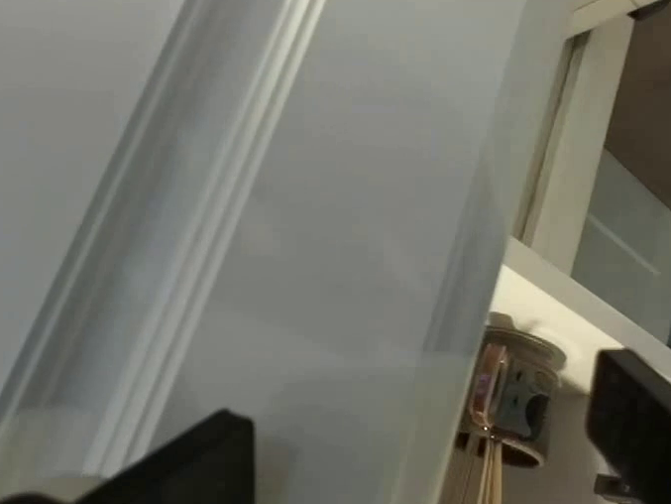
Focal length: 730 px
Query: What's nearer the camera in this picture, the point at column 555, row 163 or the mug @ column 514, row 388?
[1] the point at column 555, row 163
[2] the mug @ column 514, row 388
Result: [2]
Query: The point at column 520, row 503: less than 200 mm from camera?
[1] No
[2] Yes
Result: [1]
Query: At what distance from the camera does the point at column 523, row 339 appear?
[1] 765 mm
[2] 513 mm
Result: [2]
